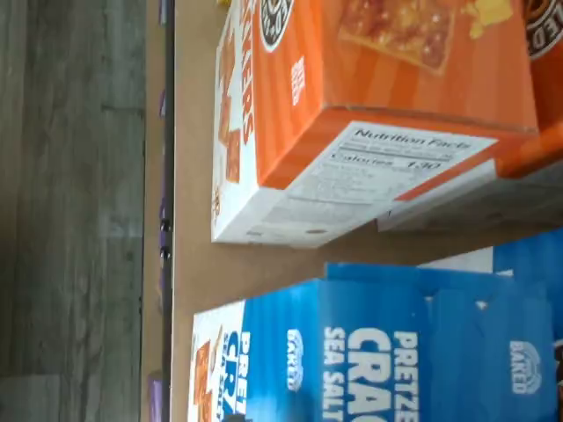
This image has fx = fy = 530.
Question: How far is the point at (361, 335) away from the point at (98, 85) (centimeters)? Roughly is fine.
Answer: 109 centimeters.

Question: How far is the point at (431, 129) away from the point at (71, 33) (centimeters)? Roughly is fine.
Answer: 112 centimeters.

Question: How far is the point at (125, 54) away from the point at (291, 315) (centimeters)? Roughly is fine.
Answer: 110 centimeters.

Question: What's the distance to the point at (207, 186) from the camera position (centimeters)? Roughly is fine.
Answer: 35 centimeters.

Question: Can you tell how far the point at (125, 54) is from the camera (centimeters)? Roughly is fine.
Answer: 112 centimeters.

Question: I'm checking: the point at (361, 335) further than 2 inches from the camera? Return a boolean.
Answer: True

